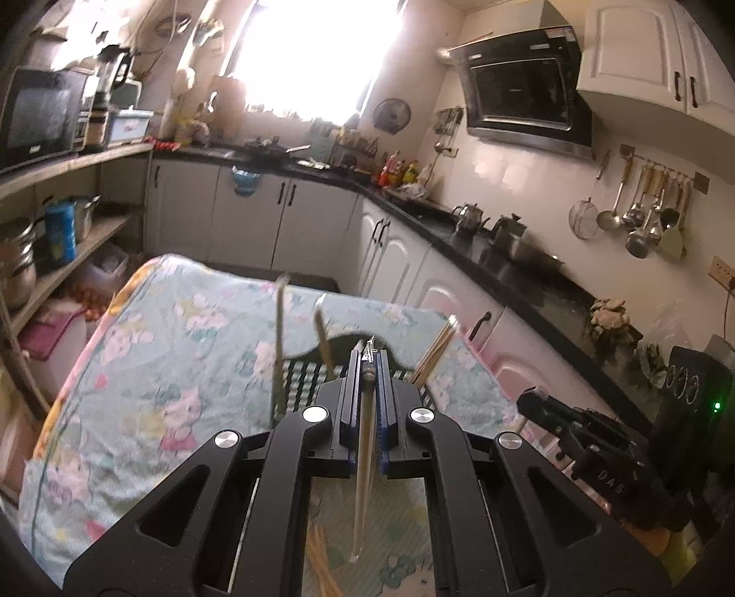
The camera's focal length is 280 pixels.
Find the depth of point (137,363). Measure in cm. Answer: about 30.3 centimeters
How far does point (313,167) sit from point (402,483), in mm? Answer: about 1700 millimeters
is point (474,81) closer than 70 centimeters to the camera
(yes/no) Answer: no
